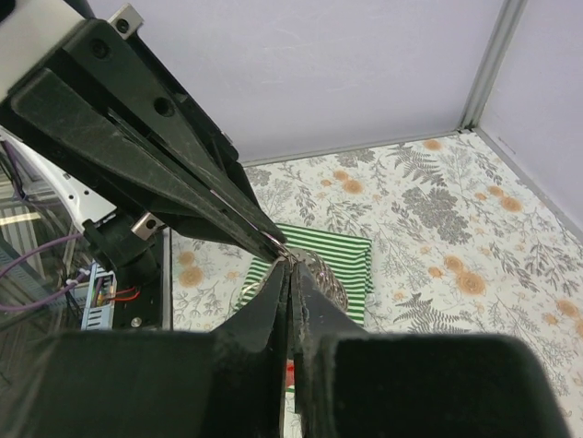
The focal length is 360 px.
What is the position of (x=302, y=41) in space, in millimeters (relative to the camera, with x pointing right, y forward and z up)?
(21, 677, 333)

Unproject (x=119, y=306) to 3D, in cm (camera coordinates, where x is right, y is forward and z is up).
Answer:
(-26.2, 54.5, -13.3)

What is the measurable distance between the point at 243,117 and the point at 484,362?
30.61 inches

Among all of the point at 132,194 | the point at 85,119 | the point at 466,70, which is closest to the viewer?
the point at 85,119

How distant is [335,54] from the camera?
70.9 cm

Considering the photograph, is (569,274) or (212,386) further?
(569,274)

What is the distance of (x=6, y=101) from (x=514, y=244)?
69.9 centimetres

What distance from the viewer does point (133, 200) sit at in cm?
20.1

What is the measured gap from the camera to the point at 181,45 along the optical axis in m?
0.638

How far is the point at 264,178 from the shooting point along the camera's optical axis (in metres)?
0.746

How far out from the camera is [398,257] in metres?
0.607

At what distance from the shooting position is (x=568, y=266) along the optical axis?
589mm

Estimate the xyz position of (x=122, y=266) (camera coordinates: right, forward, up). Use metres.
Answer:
(-0.229, 0.487, -0.064)

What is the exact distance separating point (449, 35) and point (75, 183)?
73.5 centimetres

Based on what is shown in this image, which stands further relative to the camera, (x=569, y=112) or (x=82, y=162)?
(x=569, y=112)

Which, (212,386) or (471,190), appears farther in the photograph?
(471,190)

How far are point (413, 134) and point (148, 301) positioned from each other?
711mm

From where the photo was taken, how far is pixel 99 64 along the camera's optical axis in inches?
5.94

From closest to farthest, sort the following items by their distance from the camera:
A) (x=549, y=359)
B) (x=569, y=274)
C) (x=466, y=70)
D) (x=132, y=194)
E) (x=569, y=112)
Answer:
(x=132, y=194) → (x=549, y=359) → (x=569, y=274) → (x=569, y=112) → (x=466, y=70)

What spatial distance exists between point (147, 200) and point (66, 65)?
69mm

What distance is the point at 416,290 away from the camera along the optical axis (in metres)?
0.564

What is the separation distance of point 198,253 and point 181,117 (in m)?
0.482

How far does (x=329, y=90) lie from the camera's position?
0.763 m
